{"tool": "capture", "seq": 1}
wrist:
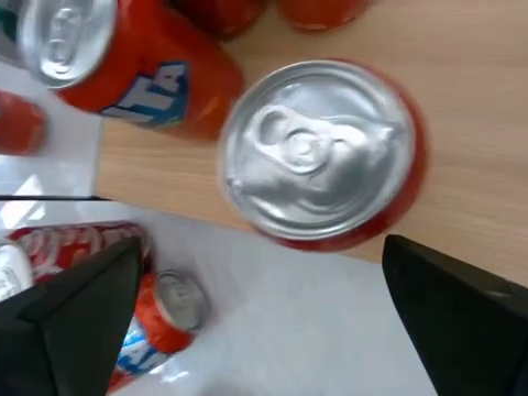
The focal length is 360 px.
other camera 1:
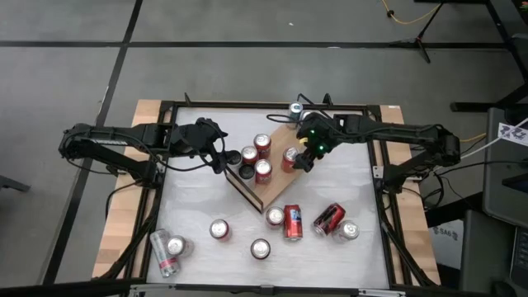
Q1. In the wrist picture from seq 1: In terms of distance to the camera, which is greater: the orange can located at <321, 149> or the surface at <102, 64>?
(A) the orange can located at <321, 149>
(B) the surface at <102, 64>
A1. (B) the surface at <102, 64>

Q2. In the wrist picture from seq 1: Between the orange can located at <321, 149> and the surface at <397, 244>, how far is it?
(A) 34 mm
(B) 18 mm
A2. (A) 34 mm

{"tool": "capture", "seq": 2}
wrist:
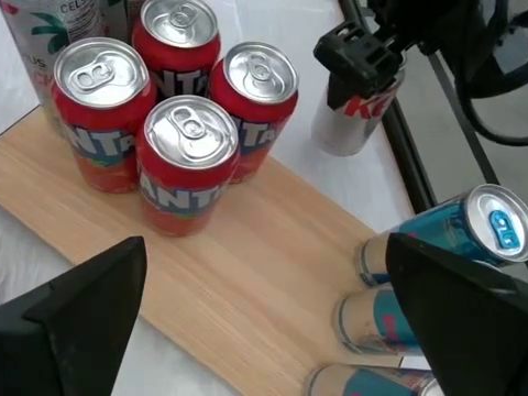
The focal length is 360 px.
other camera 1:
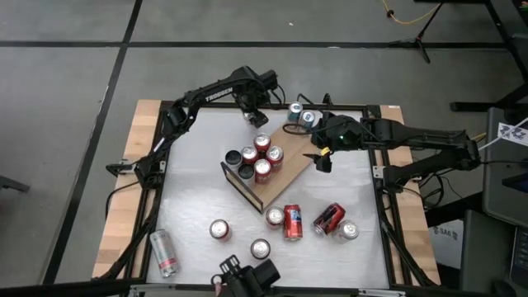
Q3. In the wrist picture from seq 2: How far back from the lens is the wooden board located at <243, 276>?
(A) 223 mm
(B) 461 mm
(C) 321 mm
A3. (C) 321 mm

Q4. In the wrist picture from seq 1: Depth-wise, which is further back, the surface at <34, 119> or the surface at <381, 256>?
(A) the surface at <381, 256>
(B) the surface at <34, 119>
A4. (B) the surface at <34, 119>

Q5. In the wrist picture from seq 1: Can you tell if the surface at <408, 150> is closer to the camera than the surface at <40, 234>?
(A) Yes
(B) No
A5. (A) Yes

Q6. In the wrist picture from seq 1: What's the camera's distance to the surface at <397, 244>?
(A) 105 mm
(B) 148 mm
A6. (A) 105 mm

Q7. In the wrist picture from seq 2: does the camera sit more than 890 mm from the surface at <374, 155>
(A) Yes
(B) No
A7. (B) No

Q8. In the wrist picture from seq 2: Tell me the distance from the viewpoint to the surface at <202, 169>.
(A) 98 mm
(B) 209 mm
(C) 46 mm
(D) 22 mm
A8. (B) 209 mm

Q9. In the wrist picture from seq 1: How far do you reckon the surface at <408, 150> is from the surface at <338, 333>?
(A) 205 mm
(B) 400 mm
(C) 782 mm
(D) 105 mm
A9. (A) 205 mm

